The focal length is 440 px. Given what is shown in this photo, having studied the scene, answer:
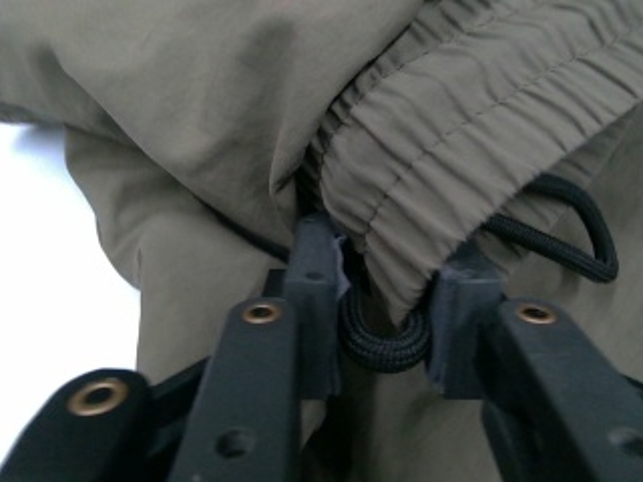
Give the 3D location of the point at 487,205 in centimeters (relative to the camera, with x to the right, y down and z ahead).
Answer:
(3.1, -0.6, 7.9)

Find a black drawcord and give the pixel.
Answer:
(557, 227)

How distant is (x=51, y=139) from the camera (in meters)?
0.174

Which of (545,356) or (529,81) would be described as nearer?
(545,356)

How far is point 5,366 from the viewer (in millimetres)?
135

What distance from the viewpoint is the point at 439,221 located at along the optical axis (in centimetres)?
8.1

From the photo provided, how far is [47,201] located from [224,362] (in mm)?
135

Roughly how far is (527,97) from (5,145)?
18.5 centimetres

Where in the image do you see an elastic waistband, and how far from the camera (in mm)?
(479, 121), 81 mm

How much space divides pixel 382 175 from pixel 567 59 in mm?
43

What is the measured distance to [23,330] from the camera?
14.0cm

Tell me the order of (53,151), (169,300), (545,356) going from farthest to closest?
1. (53,151)
2. (169,300)
3. (545,356)

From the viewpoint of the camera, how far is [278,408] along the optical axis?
0.053 meters

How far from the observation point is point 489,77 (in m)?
0.081

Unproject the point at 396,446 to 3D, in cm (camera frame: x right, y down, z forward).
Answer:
(2.2, 6.1, 12.8)

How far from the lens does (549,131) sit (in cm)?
8.0

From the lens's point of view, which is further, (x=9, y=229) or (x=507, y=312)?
(x=9, y=229)

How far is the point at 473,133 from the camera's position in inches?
3.15
